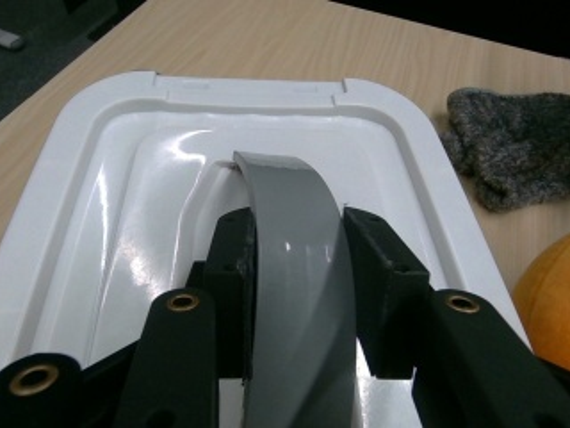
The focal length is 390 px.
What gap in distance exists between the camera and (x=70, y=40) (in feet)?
5.03

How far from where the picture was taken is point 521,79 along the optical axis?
435mm

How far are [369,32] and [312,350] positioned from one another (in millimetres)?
465

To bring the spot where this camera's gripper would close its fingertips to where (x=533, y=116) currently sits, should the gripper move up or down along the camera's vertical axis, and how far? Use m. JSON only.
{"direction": "up", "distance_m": 0.093}

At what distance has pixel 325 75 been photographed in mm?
413

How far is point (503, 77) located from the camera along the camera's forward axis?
0.43 metres

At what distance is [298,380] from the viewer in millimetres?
81

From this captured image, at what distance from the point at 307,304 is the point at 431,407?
0.03 meters

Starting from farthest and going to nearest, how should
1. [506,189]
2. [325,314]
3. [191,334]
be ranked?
[506,189] > [325,314] > [191,334]

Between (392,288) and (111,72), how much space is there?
409 millimetres

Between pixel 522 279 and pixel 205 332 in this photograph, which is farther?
pixel 522 279

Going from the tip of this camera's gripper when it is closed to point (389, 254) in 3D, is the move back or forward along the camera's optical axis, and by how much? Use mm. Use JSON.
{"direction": "back", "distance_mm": 33}

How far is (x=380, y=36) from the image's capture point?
46.3cm

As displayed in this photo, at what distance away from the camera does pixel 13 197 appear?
11.58 inches

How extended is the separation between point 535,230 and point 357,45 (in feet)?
0.89

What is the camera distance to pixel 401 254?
0.08m

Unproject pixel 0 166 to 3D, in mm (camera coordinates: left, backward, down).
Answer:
(240, -311, -40)

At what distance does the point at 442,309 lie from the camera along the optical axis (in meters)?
0.07

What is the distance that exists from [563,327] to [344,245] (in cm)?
15.5

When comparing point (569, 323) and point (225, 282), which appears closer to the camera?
point (225, 282)

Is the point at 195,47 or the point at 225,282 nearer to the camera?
the point at 225,282

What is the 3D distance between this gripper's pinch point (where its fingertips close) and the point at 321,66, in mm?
350

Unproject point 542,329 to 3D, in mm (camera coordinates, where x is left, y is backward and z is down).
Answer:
(-125, -195, 56)

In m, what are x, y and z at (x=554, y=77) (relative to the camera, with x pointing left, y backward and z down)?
(-0.297, -0.441, -0.151)

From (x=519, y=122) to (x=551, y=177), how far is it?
0.06 meters

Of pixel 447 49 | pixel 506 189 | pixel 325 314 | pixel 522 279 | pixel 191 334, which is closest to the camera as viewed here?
pixel 191 334

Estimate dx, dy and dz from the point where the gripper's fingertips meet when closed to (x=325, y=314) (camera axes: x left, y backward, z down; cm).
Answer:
(-0.6, 2.8, 1.5)
